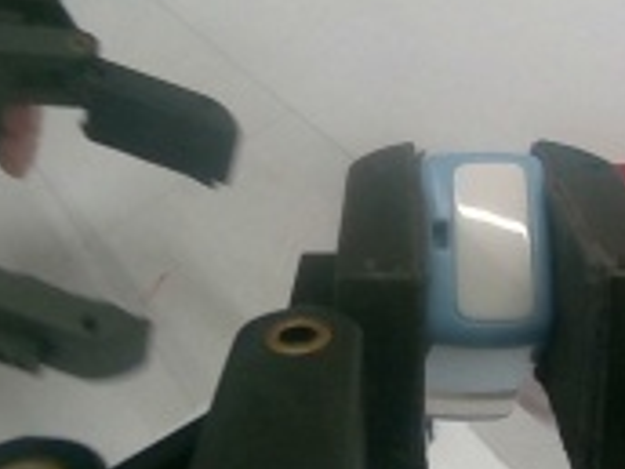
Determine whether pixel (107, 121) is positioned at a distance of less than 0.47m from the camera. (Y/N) Y
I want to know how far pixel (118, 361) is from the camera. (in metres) 0.169m
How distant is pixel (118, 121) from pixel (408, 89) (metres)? 0.134m
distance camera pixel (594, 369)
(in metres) 0.074m
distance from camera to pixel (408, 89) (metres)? 0.303m
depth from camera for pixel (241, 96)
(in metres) 0.334m
